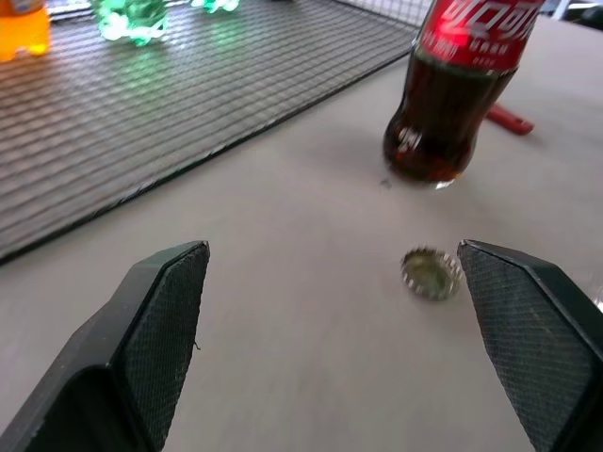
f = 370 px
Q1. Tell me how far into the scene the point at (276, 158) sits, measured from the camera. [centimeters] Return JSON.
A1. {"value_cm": 21.9}

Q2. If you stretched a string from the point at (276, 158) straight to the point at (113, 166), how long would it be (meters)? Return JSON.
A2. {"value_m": 0.089}

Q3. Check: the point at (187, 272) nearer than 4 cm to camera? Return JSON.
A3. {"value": false}

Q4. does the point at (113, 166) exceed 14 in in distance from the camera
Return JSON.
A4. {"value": false}

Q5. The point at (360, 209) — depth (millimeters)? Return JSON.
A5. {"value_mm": 199}

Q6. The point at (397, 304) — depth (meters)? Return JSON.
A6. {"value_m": 0.157}

